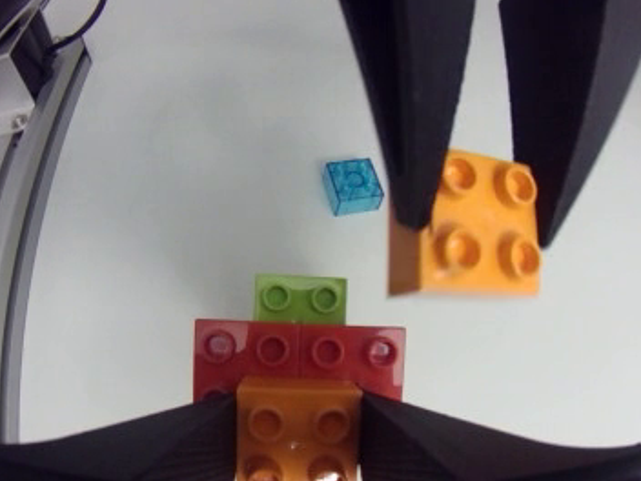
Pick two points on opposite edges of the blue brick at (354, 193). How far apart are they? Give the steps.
Real size ~ 3.4 cm
Edge pixels: (350, 161), (357, 212)
Size in the image = sqrt((357 - 350)**2 + (212 - 161)**2) = 51 px
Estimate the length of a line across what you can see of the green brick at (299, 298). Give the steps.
Real size ~ 3.1 cm
Edge pixels: (256, 297), (345, 301)
Size in the image = sqrt((345 - 256)**2 + (301 - 297)**2) = 89 px
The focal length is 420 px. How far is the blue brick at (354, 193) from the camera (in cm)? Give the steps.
Depth = focal length * real size / size in the image = 420 * 3.4 / 51 = 28.0 cm
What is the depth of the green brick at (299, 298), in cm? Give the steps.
Depth = focal length * real size / size in the image = 420 * 3.1 / 89 = 14.6 cm
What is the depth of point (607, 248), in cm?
28.7
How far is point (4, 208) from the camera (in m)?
0.213
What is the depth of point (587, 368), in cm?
24.9
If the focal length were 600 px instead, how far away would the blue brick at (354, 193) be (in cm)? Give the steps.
Depth = focal length * real size / size in the image = 600 * 3.4 / 51 = 40.0 cm
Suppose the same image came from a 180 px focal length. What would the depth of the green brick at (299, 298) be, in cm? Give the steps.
Depth = focal length * real size / size in the image = 180 * 3.1 / 89 = 6.3 cm
